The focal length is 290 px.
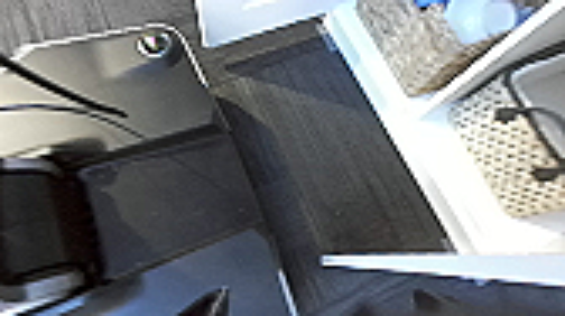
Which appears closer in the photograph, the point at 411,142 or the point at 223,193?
the point at 223,193

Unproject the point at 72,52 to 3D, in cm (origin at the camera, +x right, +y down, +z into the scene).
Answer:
(-35.2, -18.9, 50.8)

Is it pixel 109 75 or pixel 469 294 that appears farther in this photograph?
pixel 469 294

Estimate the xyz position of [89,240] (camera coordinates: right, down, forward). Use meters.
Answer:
(-0.277, 0.119, 0.438)

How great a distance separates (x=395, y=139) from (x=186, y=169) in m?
0.58

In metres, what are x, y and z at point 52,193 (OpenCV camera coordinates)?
(-0.293, 0.043, 0.385)

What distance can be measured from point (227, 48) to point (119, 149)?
1.671 ft

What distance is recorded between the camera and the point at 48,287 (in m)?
0.33

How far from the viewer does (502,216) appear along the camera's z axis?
27.40 inches

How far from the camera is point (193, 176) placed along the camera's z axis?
1.705 feet

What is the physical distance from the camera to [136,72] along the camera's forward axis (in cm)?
51.9

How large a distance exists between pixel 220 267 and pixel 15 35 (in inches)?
34.07

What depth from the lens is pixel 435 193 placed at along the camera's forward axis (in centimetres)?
74.4

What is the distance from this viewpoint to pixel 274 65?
0.86 m

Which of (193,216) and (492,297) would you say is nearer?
(193,216)

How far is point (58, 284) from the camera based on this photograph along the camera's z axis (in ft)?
1.13

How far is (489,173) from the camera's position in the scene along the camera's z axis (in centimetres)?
68.7

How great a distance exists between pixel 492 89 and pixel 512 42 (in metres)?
0.16

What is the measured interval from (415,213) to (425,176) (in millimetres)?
101

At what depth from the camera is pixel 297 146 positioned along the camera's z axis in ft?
2.64

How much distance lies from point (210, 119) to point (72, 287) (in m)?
0.31
